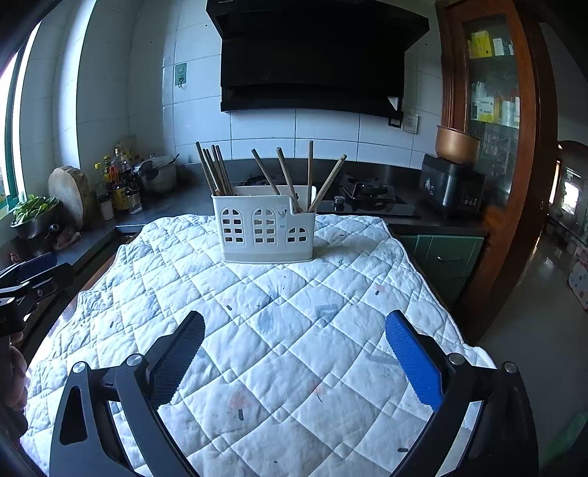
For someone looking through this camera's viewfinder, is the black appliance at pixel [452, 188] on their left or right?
right
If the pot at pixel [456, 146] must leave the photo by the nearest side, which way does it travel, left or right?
right
